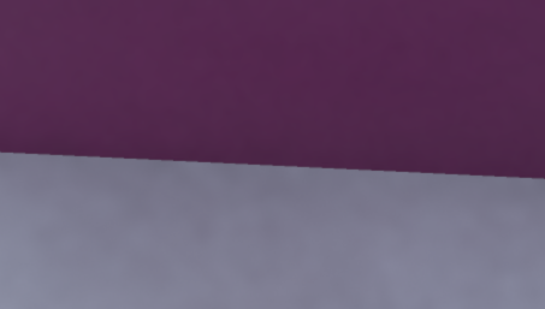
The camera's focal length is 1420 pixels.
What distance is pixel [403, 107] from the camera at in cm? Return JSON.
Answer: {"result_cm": 59.1}
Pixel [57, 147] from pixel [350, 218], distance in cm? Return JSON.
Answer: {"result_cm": 14.2}
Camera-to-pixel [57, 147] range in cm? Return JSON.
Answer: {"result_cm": 67.0}
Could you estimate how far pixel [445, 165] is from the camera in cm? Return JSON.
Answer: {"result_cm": 66.5}
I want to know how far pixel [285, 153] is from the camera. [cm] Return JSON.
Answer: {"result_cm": 66.0}
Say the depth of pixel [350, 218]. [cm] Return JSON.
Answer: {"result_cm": 67.2}
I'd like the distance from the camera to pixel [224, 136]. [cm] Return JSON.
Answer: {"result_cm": 64.1}
